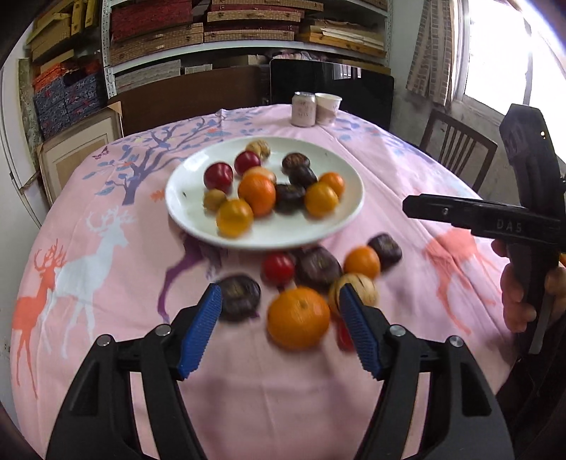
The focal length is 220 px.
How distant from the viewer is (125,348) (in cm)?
6.5

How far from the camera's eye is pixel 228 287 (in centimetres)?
17.1

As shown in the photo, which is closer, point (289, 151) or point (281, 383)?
point (281, 383)

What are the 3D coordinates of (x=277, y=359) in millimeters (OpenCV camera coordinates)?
(-2, 97, 147)

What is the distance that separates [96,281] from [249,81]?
1257 millimetres

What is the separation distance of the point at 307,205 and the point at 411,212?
118 mm

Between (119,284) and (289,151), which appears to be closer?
(119,284)

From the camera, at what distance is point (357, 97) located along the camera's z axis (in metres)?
1.206

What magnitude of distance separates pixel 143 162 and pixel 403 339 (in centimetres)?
49.8

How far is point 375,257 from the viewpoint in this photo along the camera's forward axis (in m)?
0.186

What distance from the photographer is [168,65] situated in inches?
32.46

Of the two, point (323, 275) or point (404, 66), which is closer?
point (323, 275)

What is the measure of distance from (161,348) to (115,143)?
700mm

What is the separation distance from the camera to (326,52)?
3.537 feet

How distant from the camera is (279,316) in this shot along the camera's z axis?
0.465ft

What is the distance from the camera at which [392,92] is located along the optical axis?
123.8 cm

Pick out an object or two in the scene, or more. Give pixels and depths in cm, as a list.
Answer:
- wooden chair (456, 149): 66.6 cm
- white plate (184, 209): 24.6 cm
- pink can (304, 108): 48.8 cm
- dark fruit (238, 295): 16.7 cm
- paper cup (327, 107): 49.6 cm

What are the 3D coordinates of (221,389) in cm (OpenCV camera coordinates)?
(-4.3, 11.5, 12.6)
